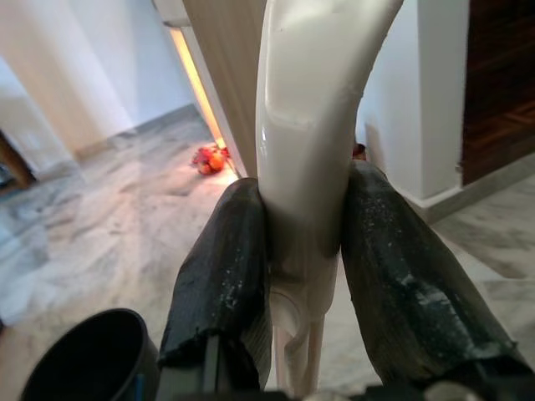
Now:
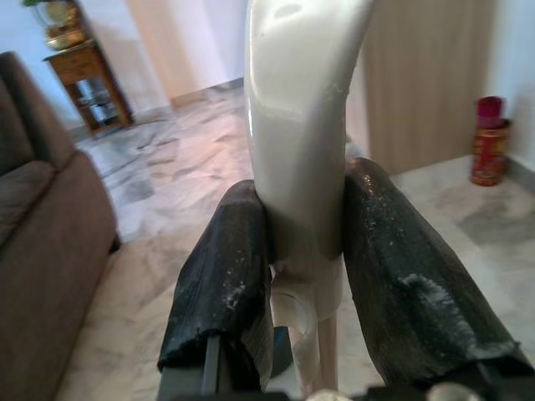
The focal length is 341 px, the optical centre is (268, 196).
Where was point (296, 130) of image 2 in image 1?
moved
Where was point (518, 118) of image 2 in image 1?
[370, 144]
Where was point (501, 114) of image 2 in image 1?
[354, 142]
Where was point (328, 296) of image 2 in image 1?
on the gripper
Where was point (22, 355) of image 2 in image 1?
out of view
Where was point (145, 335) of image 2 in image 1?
out of view
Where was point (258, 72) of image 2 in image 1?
moved
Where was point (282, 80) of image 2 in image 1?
moved
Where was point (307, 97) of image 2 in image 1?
moved
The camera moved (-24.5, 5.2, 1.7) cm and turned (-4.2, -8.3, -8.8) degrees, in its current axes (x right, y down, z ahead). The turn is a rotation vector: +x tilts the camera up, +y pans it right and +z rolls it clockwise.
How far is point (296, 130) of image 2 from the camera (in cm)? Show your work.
Same point in image 1: it moved, so can't triangulate
Depth ≈ 6.7 cm
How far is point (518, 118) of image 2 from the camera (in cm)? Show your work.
Same point in image 1: (370, 144)
Lens distortion: small
Corrected for the turn = (370, 144) rotated by (4.2, 8.3, 8.8) degrees = (438, 136)
Parallax in x = 438 - 518 = -80 px
Pixels from centre = 438 - 268 = 170 px
Depth = (focal length × move right - pixels from centre × move ahead) / parallax = (341 × (-24.5) - 170 × 1.7) / (-80) = (-8354.5 - 289) / (-80) = -8643.5 / (-80) = 108.0 cm
